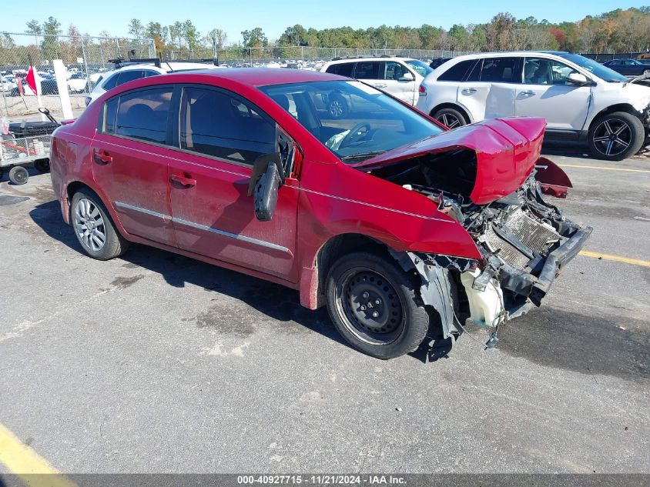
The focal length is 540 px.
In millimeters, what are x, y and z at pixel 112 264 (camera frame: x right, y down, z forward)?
(-2129, 209, 5431)

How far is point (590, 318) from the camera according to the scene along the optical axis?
13.4ft

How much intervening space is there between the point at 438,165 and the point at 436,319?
114cm

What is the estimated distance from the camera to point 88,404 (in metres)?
3.27

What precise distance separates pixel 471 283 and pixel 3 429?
2826 millimetres

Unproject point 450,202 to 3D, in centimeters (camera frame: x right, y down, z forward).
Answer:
(78, -25, 336)

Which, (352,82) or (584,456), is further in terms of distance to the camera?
(352,82)

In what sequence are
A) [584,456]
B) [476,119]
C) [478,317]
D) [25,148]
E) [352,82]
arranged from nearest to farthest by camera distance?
[584,456]
[478,317]
[352,82]
[25,148]
[476,119]

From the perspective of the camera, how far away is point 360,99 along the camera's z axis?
459 cm

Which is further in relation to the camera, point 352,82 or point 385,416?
point 352,82

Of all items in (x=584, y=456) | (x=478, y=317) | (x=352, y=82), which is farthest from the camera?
(x=352, y=82)

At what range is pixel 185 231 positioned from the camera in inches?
174

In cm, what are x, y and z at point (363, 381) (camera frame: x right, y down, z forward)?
(25, 88, 343)

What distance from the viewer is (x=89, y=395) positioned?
3.36 meters

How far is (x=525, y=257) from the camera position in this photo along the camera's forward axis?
3681 mm

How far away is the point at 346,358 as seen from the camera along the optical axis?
3.69 meters

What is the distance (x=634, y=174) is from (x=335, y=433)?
25.7 ft

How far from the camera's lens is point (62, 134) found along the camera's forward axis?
17.5 feet

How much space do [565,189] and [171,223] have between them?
3.34 m

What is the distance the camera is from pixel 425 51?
133ft

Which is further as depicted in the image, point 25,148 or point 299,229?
point 25,148

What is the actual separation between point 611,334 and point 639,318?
40 cm

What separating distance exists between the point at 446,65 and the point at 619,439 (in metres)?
9.75
